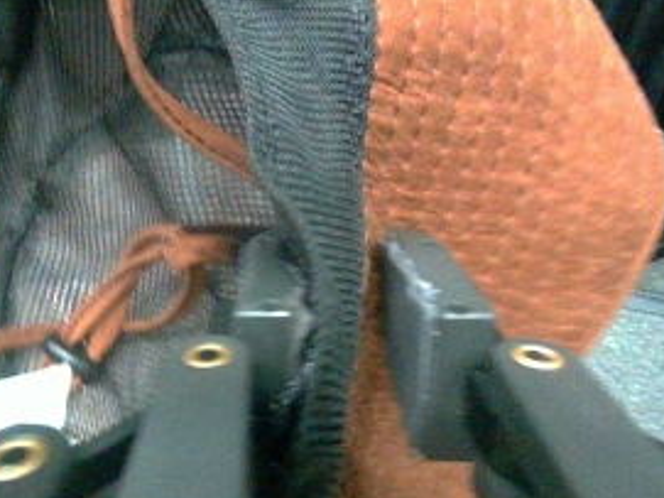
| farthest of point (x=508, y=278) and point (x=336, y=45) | Point (x=508, y=278). |
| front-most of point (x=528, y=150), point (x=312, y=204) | Point (x=312, y=204). |
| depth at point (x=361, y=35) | 3.5 inches. |
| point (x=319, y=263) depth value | 3.4 inches. |
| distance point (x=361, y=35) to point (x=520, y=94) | 1.3 inches. |
